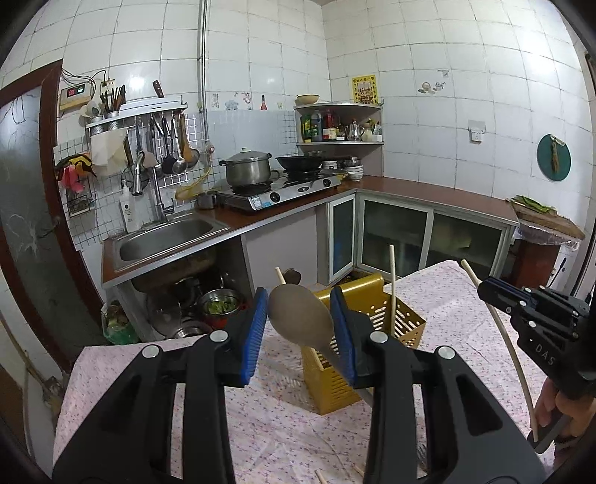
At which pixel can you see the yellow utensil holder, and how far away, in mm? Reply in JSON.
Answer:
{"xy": [391, 328], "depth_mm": 304}

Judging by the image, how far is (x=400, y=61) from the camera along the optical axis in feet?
4.431

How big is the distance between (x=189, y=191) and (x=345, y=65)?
5.915 ft

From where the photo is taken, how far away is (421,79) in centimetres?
131.0

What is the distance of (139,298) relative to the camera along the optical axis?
1152 millimetres

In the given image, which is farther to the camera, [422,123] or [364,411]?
[422,123]

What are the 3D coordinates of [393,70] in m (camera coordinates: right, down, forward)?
(0.811, -1.403, 1.434)

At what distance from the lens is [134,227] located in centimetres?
101.6

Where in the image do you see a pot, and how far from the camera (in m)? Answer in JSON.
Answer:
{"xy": [247, 169], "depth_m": 1.118}

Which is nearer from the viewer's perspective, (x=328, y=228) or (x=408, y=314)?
(x=408, y=314)

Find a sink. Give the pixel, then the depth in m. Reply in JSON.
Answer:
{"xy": [163, 238], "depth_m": 0.986}

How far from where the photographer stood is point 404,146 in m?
1.667

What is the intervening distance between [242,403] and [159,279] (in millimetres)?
714

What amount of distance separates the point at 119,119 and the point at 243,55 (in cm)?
97.8

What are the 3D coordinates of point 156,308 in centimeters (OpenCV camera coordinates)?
(-85.7, 43.0, 116.0)

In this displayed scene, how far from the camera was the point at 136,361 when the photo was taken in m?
0.052

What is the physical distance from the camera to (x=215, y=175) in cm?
136.4

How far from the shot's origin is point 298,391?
0.976ft

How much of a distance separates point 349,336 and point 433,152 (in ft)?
6.284

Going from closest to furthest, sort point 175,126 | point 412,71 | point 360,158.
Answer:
point 175,126 < point 412,71 < point 360,158

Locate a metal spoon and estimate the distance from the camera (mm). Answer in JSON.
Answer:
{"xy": [300, 319], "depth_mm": 110}
